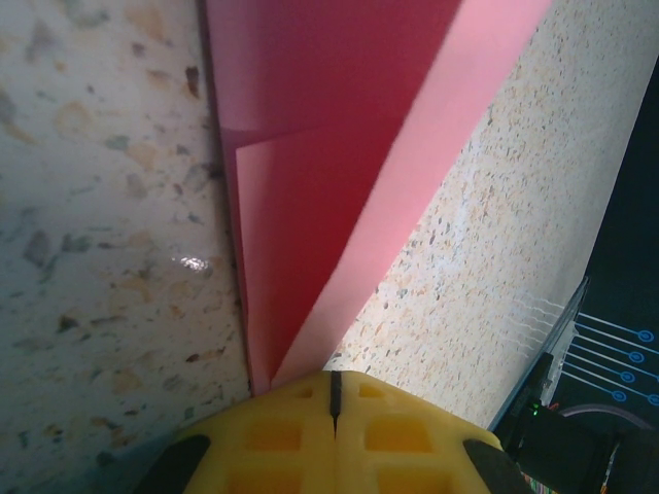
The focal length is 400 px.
Q: Find the real distance, not the image one, between the folded pink paper at (x=309, y=207) and the point at (x=226, y=226).
A: 1.3 cm
Q: What is the distance between the point at (x=533, y=412) and the point at (x=214, y=334), measured point to point?
1: 65.7 cm 2: 38.4 cm
A: 2
Q: How far is the point at (x=471, y=203) from the point at (x=345, y=447)?
1: 9.8 cm 2: 5.1 cm
A: 1
Q: Work out how far the folded pink paper at (x=309, y=207) is from the camera's viewpoint.
1: 5.7 cm 2: 2.8 cm
A: 1
